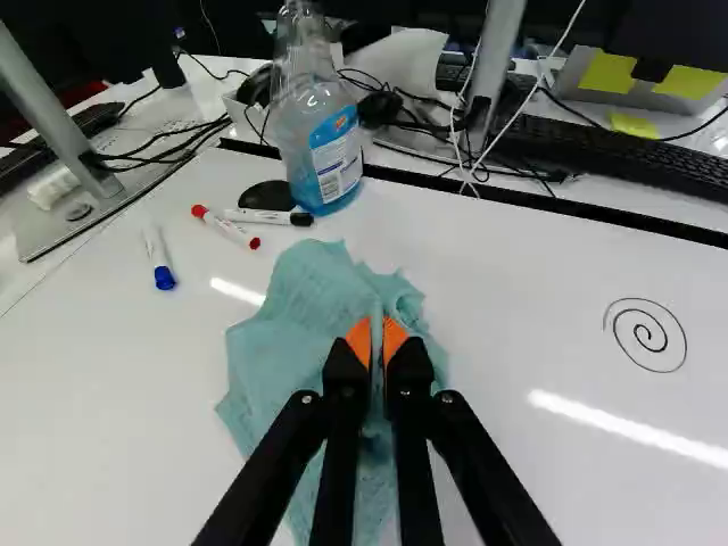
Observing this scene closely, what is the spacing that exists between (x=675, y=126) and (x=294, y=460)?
819 mm

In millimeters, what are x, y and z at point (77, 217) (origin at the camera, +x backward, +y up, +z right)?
(-424, 105, -478)

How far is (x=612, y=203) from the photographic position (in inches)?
14.85

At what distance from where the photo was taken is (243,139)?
0.483m

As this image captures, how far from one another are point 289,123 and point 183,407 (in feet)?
0.957

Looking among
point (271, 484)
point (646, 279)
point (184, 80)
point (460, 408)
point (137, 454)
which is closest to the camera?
point (271, 484)

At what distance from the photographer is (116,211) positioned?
1.425 ft

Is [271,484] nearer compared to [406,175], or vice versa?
[271,484]

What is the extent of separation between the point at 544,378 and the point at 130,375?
0.374 metres

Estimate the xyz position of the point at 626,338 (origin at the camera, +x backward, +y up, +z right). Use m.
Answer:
(-0.264, -0.055, 0.249)

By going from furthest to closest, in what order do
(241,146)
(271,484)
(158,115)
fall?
(158,115), (241,146), (271,484)

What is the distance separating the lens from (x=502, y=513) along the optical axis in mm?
81

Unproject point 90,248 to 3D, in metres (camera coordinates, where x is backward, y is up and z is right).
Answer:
(-0.341, 0.044, -0.365)

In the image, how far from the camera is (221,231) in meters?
0.353

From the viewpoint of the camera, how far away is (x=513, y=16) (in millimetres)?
295

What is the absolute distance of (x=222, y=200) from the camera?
0.393m

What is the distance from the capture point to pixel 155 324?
27.5 centimetres

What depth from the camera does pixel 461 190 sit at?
0.410m

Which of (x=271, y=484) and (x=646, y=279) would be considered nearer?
(x=271, y=484)

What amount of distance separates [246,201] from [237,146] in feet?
0.594

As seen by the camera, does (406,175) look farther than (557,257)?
Yes

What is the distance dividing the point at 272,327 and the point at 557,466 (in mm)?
240

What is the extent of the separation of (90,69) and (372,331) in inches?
25.66
